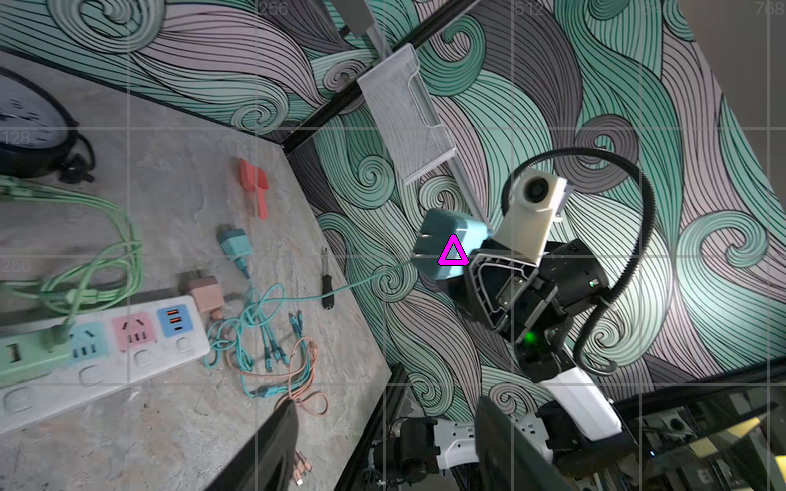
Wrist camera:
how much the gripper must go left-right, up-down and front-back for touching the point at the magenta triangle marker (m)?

0.045 m right, 0.009 m up, 0.100 m forward

